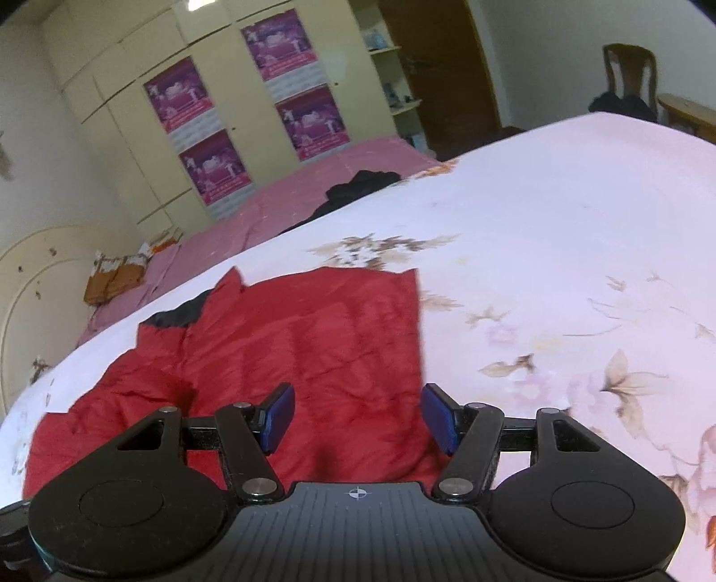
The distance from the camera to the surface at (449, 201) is forty-three centimetres.
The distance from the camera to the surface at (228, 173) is two hundred seven centimetres.
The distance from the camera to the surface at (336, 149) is two hundred seventeen centimetres.
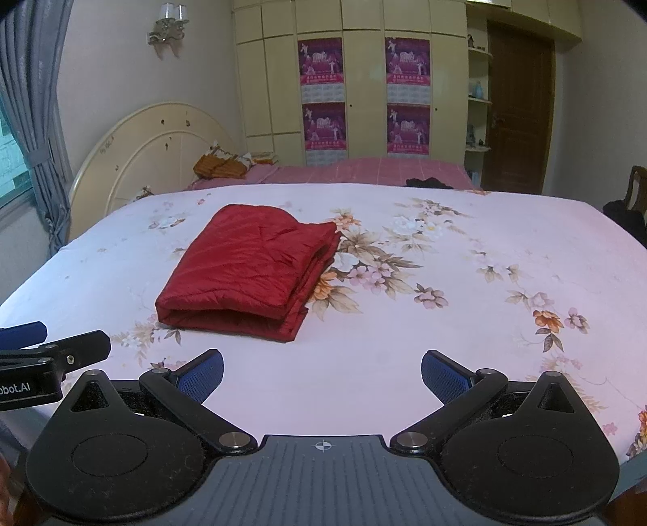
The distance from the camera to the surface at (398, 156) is two hundred fifty-three centimetres.
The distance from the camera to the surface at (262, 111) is two hundred forty-five centimetres.
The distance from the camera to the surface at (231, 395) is thirty-two centimetres.
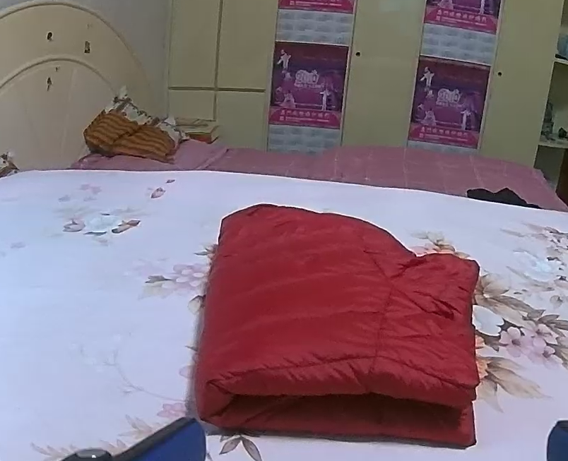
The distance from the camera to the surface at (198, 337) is fifty centimetres.
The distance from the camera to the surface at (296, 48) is two hundred sixty-seven centimetres.
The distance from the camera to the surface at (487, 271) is sixty-five centimetres.
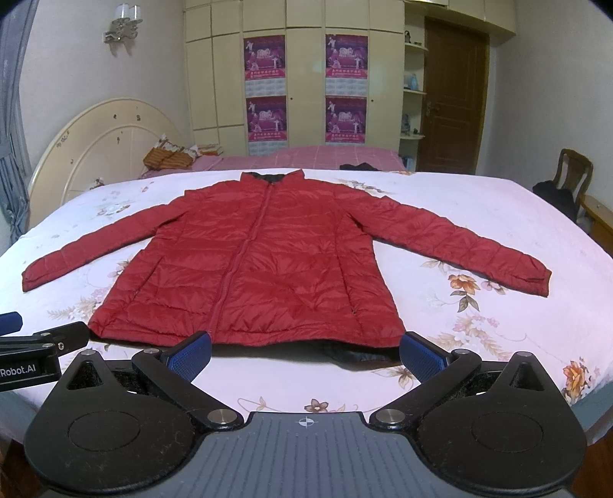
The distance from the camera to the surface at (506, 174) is two hundred fifty-three centimetres.
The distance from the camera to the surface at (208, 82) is two hundred twenty-one centimetres.
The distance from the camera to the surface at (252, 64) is two hundred twelve centimetres.
